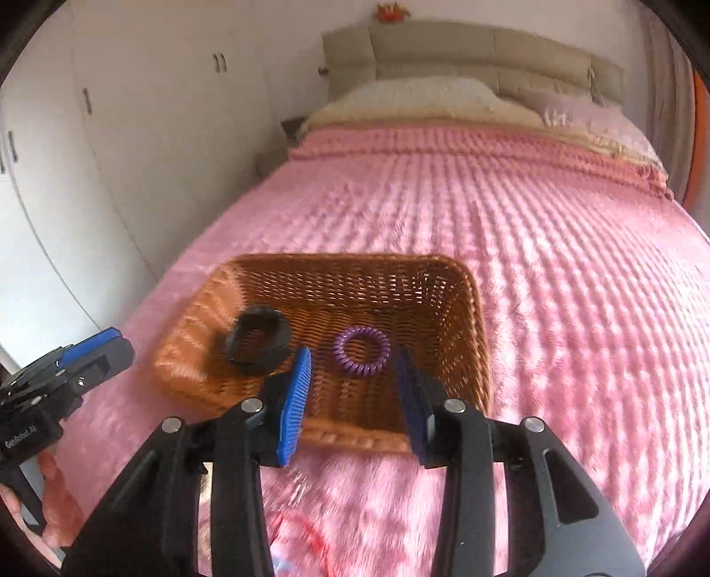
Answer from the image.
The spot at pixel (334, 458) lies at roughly 0.19 metres from the camera.
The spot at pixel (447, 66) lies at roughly 1.02 metres from the camera.
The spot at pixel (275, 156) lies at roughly 1.50 metres from the camera.
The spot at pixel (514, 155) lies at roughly 0.66 metres from the camera.
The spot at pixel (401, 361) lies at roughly 0.11 metres from the camera.
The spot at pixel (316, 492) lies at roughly 0.17 metres from the camera.
